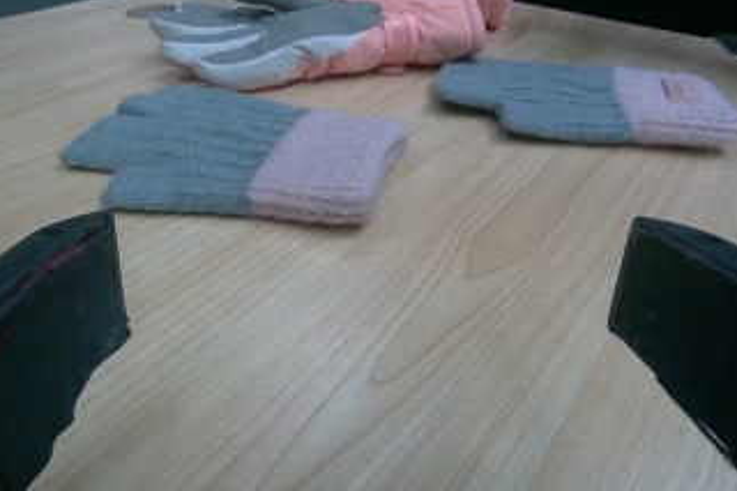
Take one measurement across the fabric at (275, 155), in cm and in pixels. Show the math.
Actual size: about 15.6 cm
Edge pixels: (75, 142), (392, 163)
Size in the image = sqrt((392 - 75)^2 + (163 - 142)^2) = 318 px
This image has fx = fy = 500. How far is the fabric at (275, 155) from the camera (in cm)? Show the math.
Depth = focal length * actual size / size in the image = 500 * 15.6 / 318 = 24.5 cm
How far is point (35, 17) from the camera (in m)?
0.45
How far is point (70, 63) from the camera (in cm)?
35.6
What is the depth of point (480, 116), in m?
0.29
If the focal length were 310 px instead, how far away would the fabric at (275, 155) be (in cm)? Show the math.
Depth = focal length * actual size / size in the image = 310 * 15.6 / 318 = 15.2 cm
